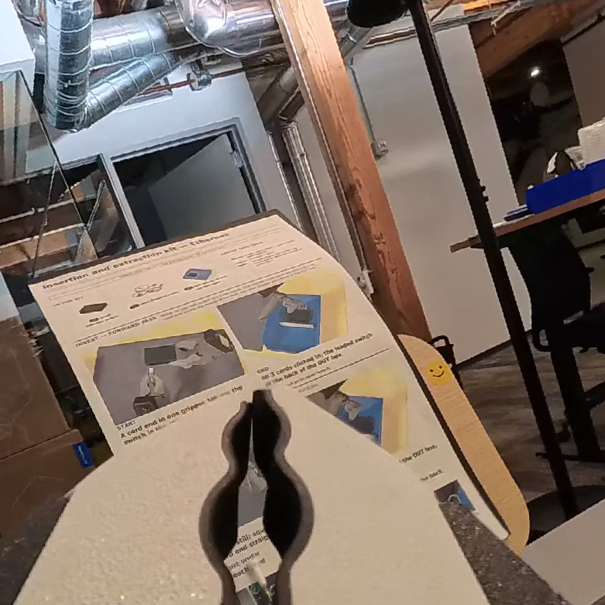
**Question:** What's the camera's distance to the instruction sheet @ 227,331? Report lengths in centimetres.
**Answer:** 57.7 cm

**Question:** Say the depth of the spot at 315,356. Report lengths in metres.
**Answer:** 0.577 m

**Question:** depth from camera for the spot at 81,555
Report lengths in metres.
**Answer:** 0.077 m

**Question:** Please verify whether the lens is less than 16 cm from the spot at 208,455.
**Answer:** Yes

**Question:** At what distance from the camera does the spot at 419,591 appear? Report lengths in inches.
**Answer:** 2.9 in

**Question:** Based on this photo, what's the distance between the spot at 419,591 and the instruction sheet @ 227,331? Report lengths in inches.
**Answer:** 20.0 in

